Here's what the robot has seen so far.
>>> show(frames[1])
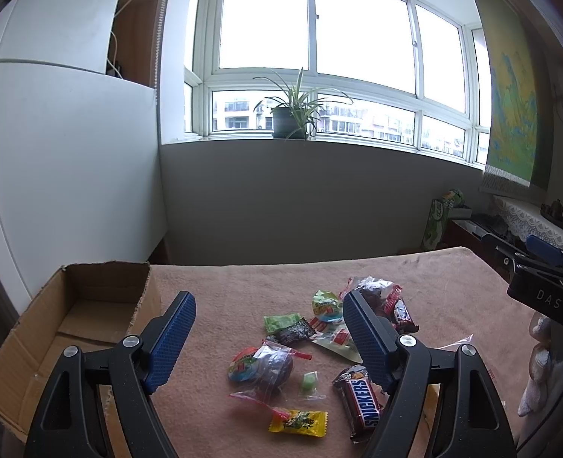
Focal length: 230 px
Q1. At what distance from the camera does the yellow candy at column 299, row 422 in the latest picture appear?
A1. 14.5cm from the camera.

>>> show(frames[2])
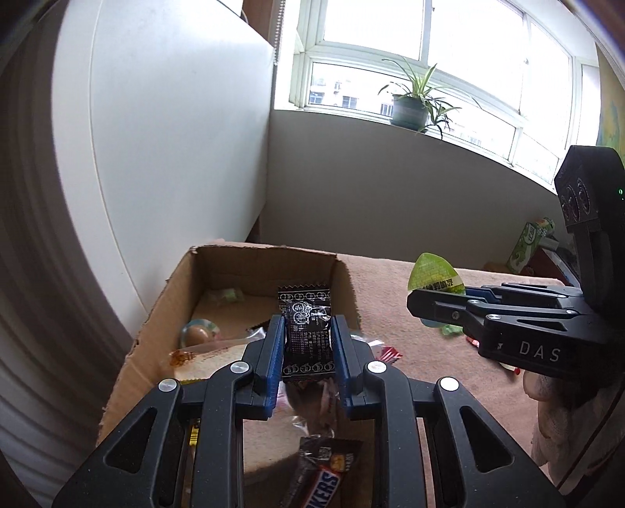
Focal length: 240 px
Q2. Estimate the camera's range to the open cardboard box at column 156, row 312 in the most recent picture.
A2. That's 17.2cm.

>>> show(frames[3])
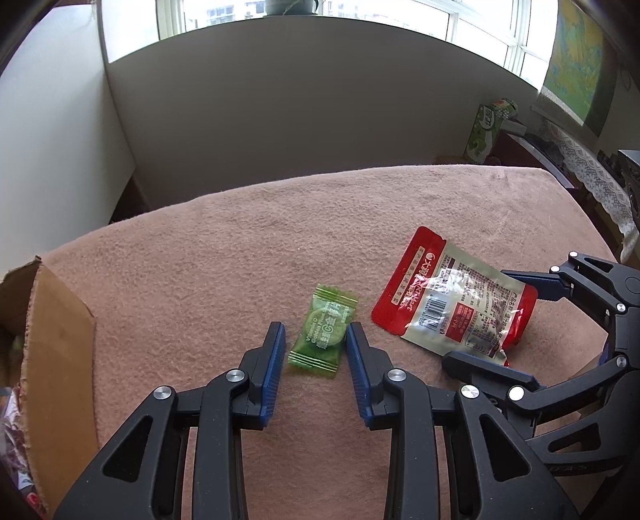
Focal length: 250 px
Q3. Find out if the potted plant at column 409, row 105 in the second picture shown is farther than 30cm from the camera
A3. Yes.

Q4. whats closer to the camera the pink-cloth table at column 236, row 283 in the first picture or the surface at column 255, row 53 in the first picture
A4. Going with the pink-cloth table at column 236, row 283 in the first picture.

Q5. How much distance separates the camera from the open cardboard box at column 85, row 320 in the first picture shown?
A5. 21.3cm from the camera.

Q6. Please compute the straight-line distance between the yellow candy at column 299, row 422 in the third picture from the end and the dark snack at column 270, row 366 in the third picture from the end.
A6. Looks like 6.1cm.

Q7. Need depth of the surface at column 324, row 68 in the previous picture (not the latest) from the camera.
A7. That's 109.7cm.

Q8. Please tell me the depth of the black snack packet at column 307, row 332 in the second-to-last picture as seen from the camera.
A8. It's roughly 11.8cm from the lens.

